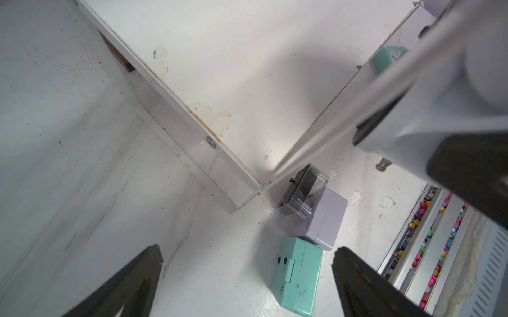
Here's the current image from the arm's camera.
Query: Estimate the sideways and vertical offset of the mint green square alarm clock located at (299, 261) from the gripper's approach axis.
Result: You'd move 0.049 meters right and 0.081 meters down.
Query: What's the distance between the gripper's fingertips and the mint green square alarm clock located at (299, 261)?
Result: I'd put it at 0.108 meters.
